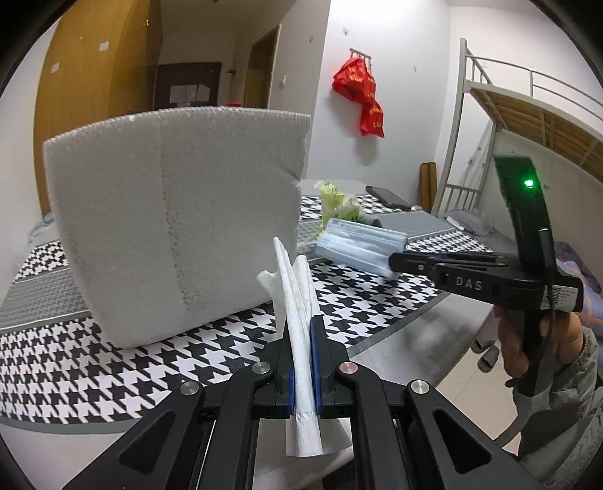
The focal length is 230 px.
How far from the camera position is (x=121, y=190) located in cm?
8.9

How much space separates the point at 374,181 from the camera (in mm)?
1822

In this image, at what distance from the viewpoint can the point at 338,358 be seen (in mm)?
87

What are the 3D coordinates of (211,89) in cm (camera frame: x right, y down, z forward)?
(-144.8, -273.9, 271.2)

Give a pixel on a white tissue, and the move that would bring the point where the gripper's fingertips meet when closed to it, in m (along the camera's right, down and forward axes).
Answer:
(298,302), offset (-0.002, -0.015, -0.017)

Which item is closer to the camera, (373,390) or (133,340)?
(373,390)

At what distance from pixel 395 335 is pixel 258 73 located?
3.00m

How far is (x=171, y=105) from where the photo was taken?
2.54 m

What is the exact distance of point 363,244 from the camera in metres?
0.24

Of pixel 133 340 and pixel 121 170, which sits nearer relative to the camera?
pixel 121 170

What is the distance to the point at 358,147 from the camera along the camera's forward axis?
155.8 centimetres

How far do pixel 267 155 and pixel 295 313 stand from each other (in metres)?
0.10

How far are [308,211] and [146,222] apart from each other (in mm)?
365

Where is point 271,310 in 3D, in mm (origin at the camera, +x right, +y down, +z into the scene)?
(-29, 45, 212)

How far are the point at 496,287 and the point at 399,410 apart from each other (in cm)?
10.7

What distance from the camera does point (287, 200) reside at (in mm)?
164

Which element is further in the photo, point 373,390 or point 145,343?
point 145,343

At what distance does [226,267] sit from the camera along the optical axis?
159 mm
